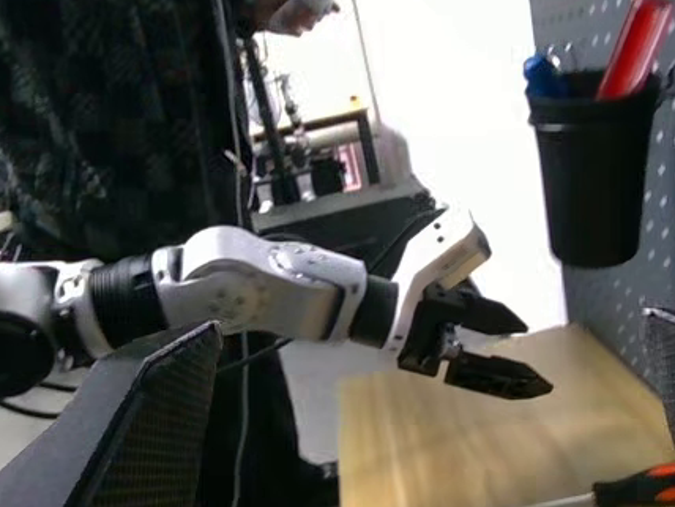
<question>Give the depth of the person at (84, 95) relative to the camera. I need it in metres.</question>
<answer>approx. 0.791 metres</answer>
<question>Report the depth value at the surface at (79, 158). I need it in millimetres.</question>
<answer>approx. 803 millimetres</answer>
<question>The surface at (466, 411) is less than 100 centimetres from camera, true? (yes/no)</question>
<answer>yes</answer>
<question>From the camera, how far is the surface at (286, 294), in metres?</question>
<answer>approx. 0.395 metres</answer>
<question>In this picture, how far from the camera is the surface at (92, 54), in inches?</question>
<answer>approx. 30.9 inches</answer>
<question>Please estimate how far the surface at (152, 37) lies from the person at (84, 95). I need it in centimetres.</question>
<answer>approx. 11.0 centimetres</answer>
